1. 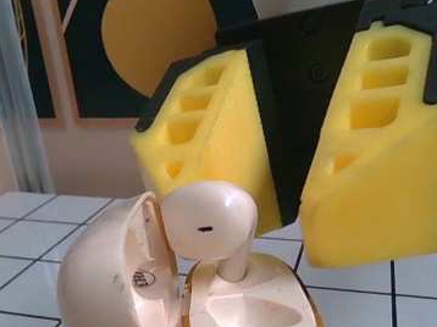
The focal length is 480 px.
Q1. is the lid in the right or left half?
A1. left

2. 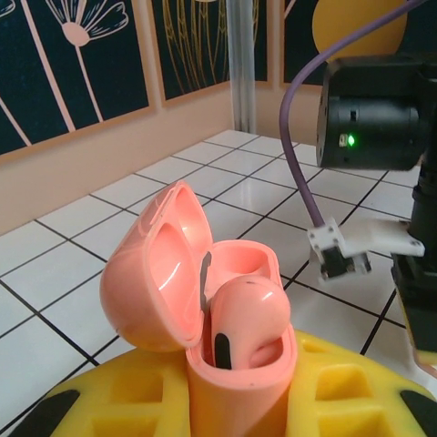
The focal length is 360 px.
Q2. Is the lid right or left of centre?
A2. left

